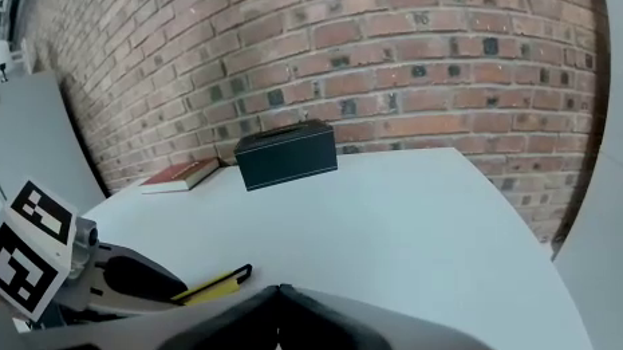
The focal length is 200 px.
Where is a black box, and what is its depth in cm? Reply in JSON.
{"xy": [302, 150], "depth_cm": 39.5}
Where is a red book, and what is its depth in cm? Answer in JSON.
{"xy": [182, 176], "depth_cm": 54.8}
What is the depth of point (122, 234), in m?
0.397
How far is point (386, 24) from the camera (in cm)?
33.7
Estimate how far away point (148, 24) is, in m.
0.474
